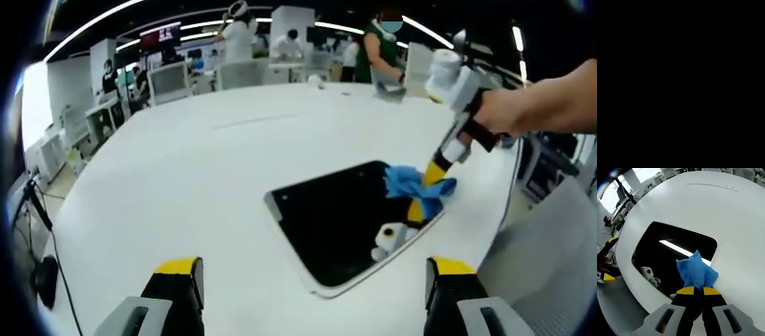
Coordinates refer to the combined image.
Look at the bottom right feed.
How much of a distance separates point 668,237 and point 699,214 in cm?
10.8

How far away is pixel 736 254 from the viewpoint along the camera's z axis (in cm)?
12.4

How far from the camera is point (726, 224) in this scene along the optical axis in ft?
0.498

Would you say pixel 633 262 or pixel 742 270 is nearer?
pixel 742 270

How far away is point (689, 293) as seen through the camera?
82mm

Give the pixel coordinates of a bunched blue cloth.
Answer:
(696, 271)

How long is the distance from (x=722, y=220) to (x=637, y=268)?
27.8 cm

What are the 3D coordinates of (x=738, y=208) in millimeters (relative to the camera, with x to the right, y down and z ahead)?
(178, -146, 154)

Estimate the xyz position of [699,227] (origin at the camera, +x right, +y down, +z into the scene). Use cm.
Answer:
(4.5, -6.2, 17.3)

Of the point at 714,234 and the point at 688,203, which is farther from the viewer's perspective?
the point at 688,203

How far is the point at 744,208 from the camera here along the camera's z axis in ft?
0.481

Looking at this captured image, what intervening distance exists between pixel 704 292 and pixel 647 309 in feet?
0.617

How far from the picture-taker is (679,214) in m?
0.213

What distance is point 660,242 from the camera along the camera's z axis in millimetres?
191

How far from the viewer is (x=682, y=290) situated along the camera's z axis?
0.308 feet

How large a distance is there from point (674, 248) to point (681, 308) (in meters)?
0.130

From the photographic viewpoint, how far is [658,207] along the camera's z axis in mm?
279

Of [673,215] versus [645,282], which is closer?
[645,282]

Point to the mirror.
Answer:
(666, 255)
